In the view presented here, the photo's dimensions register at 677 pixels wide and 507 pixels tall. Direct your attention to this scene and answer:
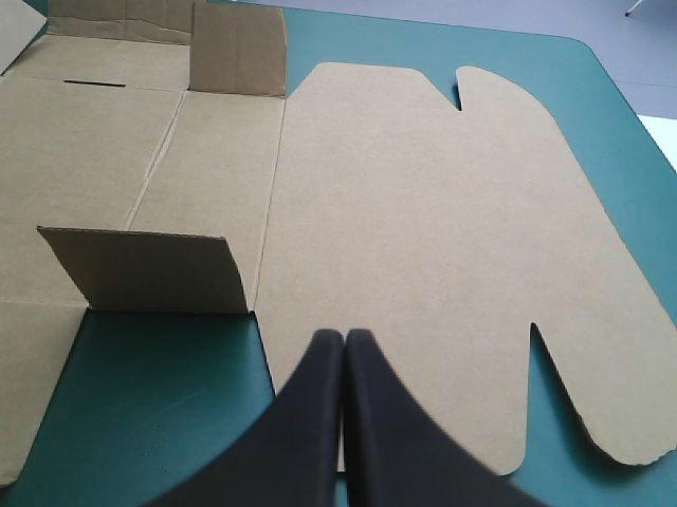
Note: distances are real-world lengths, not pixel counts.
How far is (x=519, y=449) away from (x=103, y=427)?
22.2cm

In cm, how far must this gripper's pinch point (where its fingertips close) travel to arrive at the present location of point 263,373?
19.5

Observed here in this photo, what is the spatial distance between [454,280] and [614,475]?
0.15 metres

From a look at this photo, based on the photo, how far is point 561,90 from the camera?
0.60 m

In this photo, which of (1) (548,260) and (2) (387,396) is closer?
(2) (387,396)

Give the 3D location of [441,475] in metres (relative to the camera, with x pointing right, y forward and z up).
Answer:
(0.013, 0.066, -0.031)

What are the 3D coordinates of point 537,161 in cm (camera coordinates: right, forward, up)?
(18.9, 49.6, 6.4)

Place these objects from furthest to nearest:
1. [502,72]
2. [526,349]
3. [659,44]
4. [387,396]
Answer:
[659,44], [502,72], [526,349], [387,396]

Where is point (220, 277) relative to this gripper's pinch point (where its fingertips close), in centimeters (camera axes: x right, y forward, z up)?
(-6.7, 17.1, 0.5)

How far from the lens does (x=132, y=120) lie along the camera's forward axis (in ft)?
1.54

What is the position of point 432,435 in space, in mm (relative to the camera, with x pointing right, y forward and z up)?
(14, 78, -31)

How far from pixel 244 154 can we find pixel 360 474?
40.2 centimetres

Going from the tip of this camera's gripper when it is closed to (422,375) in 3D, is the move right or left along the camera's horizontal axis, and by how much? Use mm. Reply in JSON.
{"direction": "right", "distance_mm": 50}

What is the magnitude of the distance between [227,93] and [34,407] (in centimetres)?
33.9

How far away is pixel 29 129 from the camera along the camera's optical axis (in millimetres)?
443

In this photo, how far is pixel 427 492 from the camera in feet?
0.20

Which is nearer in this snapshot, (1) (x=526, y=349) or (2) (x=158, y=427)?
(2) (x=158, y=427)

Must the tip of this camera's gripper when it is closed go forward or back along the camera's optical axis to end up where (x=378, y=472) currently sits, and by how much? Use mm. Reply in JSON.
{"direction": "back", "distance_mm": 56}

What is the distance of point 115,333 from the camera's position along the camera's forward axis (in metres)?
0.31

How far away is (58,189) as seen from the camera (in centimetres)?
39.5

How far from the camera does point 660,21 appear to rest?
89.29 inches

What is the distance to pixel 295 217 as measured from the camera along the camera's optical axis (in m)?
0.40

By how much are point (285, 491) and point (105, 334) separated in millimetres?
285

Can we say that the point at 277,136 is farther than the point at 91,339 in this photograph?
Yes

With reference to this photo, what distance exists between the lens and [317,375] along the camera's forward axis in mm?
95

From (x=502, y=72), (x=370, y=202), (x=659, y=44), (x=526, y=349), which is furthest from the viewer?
(x=659, y=44)

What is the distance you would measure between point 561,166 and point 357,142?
0.19 meters
